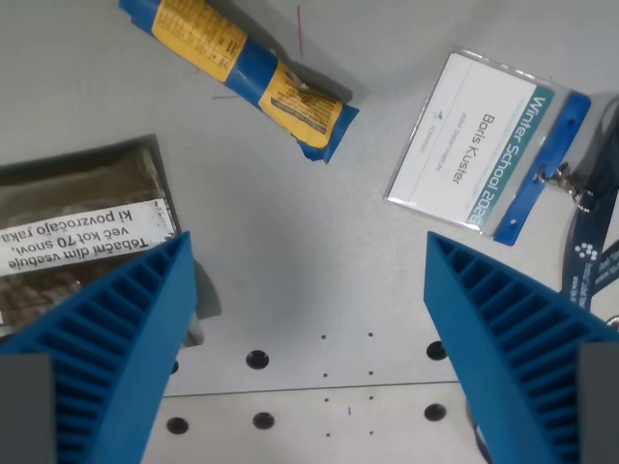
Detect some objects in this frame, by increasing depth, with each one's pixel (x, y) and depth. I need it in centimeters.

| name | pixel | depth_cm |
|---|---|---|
| blue yellow snack wrapper | [193, 30] | 32.4 |
| brown tobacco pouch | [67, 221] | 40.0 |
| dark blue lanyard | [587, 269] | 41.5 |

